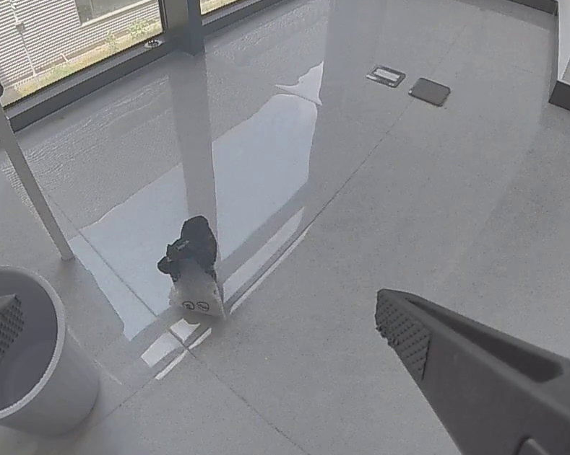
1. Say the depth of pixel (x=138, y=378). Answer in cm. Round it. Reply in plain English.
The range from the camera to pixel (x=138, y=378) is 63 cm.
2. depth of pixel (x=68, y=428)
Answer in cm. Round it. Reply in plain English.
Pixel (x=68, y=428) lies at roughly 54 cm from the camera.
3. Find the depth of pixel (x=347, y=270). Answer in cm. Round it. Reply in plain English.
The picture puts pixel (x=347, y=270) at a depth of 81 cm.
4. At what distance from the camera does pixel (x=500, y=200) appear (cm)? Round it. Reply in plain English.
Pixel (x=500, y=200) is at a depth of 95 cm.
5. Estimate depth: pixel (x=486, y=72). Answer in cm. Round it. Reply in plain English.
The estimated depth of pixel (x=486, y=72) from the camera is 136 cm.
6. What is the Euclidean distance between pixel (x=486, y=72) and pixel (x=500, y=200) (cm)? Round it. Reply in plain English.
Going straight from pixel (x=486, y=72) to pixel (x=500, y=200) covers 71 cm.
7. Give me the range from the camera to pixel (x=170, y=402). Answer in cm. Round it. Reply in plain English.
The estimated depth of pixel (x=170, y=402) from the camera is 62 cm.
